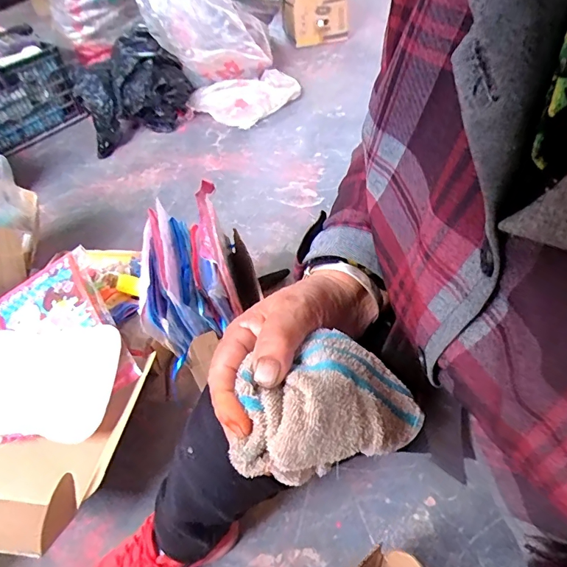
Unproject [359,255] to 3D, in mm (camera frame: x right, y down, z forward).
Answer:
(55, -20, 302)

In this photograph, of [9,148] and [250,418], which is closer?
[250,418]

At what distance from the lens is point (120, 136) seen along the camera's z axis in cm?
158.2

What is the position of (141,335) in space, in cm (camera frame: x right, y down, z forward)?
(-27.0, 9.9, 79.8)

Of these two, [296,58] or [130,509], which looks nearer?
[130,509]

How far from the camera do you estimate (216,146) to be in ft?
4.890

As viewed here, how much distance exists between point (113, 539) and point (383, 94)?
724mm

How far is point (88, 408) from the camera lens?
670 mm

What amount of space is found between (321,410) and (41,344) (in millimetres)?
711

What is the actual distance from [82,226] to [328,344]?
3.875 ft

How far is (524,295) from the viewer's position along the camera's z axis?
17.9 cm

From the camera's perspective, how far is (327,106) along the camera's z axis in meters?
1.660

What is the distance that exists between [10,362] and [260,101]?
4.325 ft

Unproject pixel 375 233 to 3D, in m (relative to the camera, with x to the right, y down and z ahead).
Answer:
(0.062, -0.034, 0.285)

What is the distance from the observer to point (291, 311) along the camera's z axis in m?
0.242

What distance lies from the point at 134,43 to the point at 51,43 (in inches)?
13.90

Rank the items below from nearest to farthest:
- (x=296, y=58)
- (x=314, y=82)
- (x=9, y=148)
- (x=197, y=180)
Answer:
(x=197, y=180), (x=9, y=148), (x=314, y=82), (x=296, y=58)

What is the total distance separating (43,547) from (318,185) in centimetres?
106.9

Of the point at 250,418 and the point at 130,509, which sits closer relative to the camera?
the point at 250,418

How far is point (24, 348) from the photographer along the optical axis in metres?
0.743

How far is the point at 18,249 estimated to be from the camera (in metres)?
0.964

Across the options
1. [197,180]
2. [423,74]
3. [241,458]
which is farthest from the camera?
[197,180]

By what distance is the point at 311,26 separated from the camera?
6.993 feet
